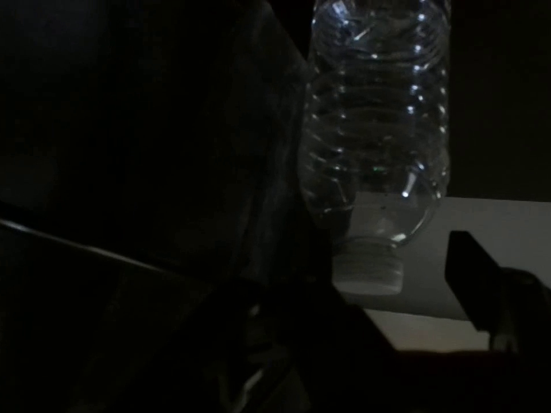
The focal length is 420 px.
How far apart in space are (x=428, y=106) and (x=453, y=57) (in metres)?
0.183

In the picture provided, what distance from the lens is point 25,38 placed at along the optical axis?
0.816 feet

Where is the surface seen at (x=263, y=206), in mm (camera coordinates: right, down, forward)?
(-7, 0, 265)

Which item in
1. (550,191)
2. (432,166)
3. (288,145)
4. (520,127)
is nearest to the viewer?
(432,166)

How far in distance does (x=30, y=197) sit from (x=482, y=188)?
1.642 feet

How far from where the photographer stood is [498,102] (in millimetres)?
350

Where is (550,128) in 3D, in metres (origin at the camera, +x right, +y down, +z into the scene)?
(0.253, -0.072, 0.368)

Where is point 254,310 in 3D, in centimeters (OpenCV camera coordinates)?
(-0.5, 2.7, 11.1)

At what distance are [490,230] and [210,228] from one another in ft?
2.255

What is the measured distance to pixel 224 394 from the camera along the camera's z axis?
0.097 meters

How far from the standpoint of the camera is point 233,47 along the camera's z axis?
0.240 meters

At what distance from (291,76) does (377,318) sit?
541 millimetres

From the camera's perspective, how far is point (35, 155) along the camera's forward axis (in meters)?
0.249

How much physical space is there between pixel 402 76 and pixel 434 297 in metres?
0.669

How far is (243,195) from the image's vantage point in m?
0.240

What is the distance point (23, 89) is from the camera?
0.812ft

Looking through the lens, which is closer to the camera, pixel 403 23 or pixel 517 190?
pixel 403 23

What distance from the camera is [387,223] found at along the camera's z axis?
158 millimetres

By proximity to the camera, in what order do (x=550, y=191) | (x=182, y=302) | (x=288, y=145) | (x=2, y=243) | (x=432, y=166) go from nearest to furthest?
(x=432, y=166), (x=182, y=302), (x=2, y=243), (x=288, y=145), (x=550, y=191)

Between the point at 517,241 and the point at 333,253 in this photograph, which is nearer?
the point at 333,253

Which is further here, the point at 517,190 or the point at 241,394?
the point at 517,190

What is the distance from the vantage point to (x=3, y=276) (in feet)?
0.770
